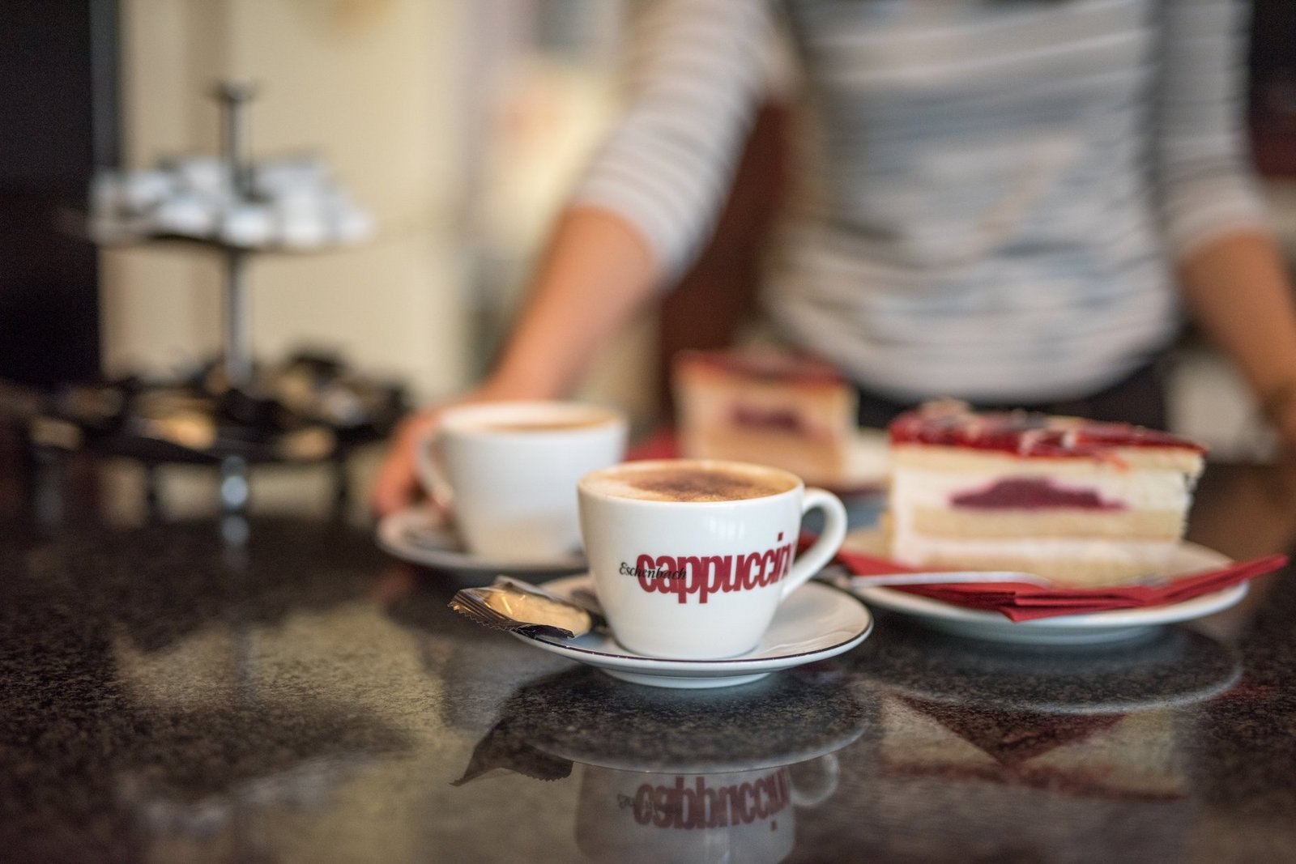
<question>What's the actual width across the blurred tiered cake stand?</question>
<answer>27.0 centimetres</answer>
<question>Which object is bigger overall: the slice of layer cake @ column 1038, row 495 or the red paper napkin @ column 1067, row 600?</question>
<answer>the red paper napkin</answer>
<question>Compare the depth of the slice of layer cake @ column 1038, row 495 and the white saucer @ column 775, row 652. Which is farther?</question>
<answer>the slice of layer cake</answer>
